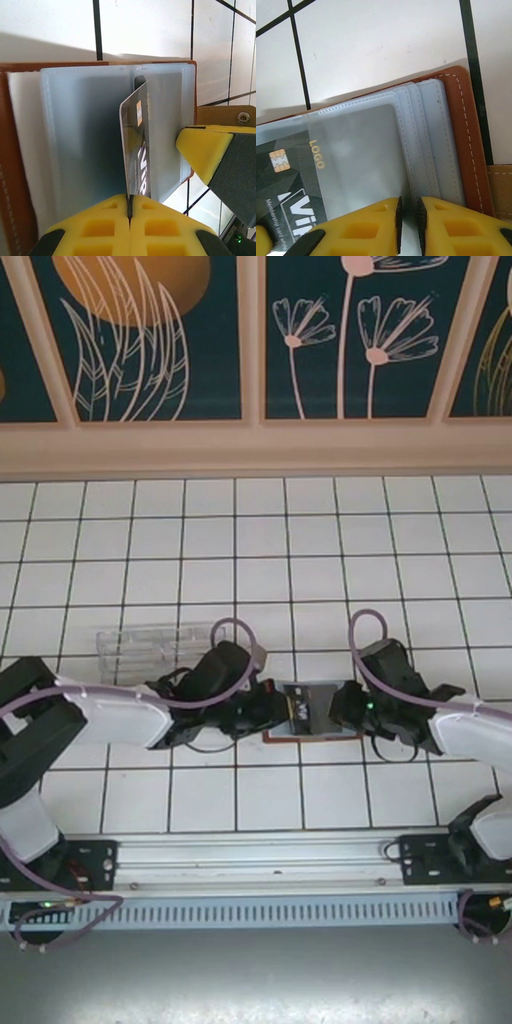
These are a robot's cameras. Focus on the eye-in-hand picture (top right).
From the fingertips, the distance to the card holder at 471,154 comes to 1.4 in.
